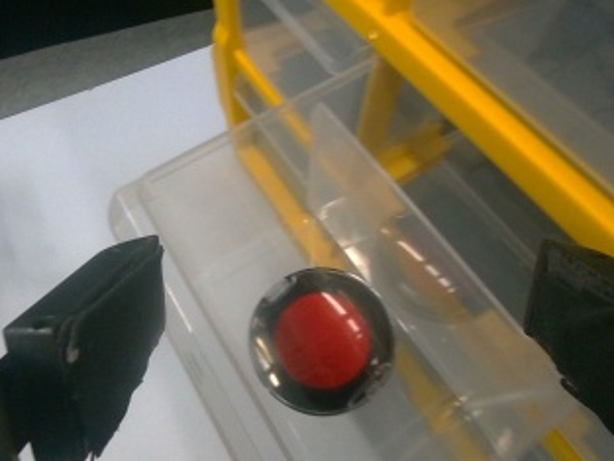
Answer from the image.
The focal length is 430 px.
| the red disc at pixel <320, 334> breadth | 3.9 centimeters |
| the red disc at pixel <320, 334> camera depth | 17.9 centimeters |
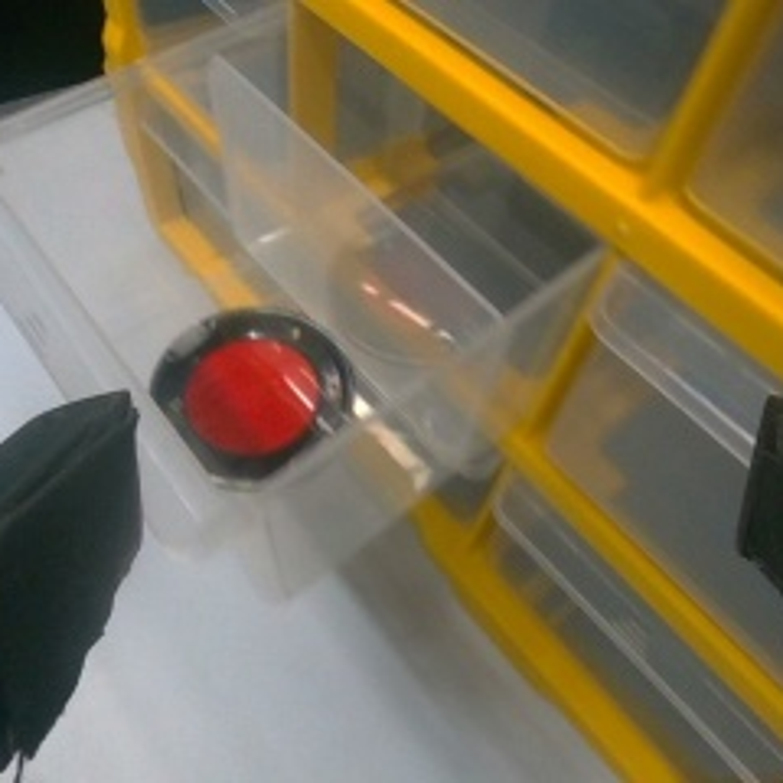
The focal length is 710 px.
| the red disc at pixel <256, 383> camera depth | 21.7 centimeters |
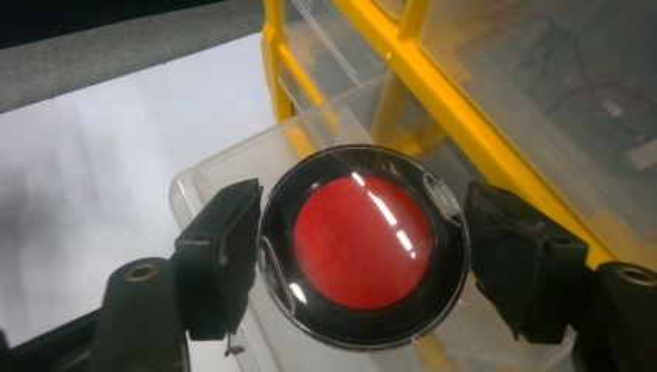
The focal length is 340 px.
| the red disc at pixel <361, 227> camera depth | 8.4 centimeters |
